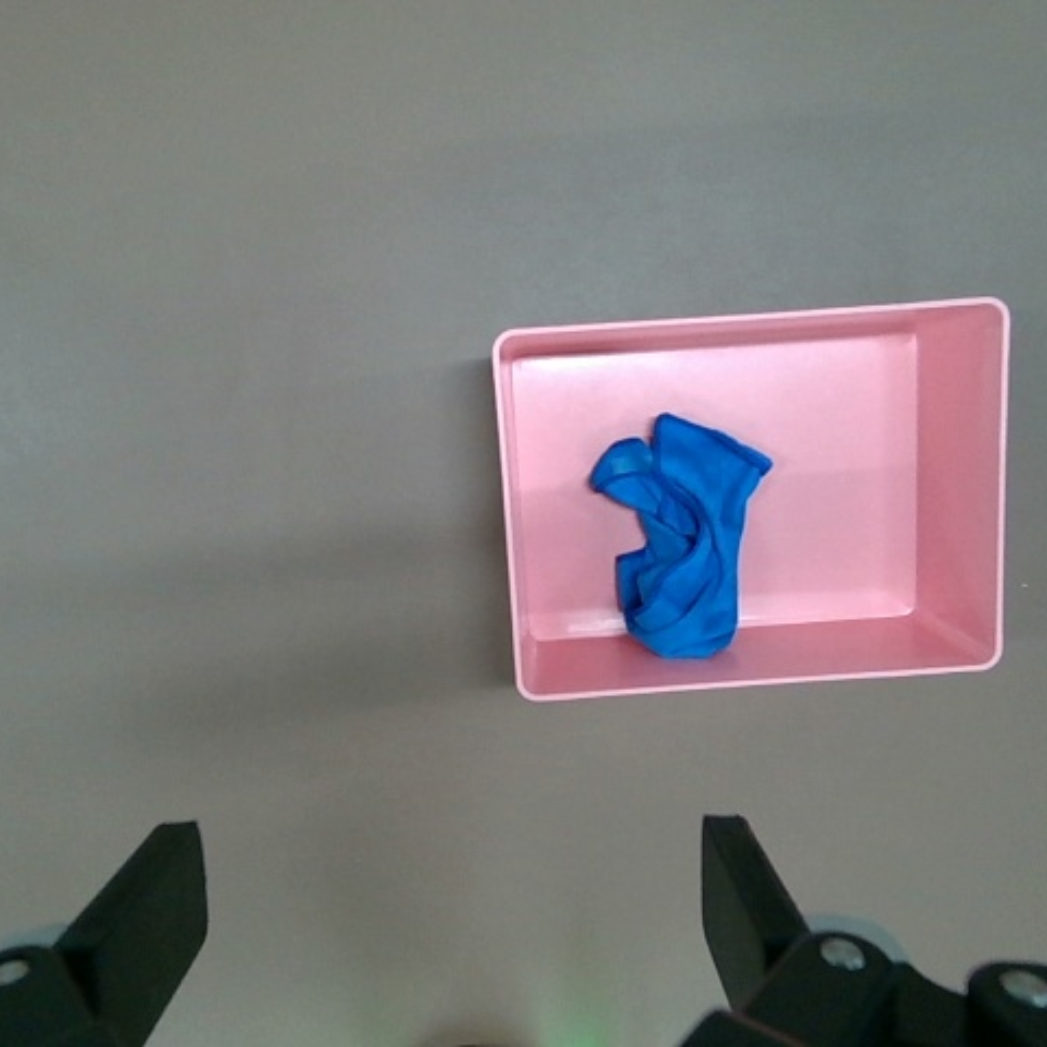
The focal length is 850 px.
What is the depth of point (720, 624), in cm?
60.0
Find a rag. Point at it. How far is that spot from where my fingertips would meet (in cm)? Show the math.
Where the fingertips would meet: pixel (453, 834), depth ≈ 16.4 cm
Rag: pixel (681, 535), depth ≈ 60.5 cm
Forward = object depth - fingertip depth = 60.5 - 16.4 = 44.1 cm
Right of the fingertips ≈ 13.4 cm
Down from the fingertips ≈ -5.4 cm
Total distance = sqrt(forward^2 + right^2 + down^2) = sqrt(44.1^2 + 13.4^2 + (-5.4)^2) = 46.4 cm
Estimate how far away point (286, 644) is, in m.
0.653
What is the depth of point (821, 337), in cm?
60.8
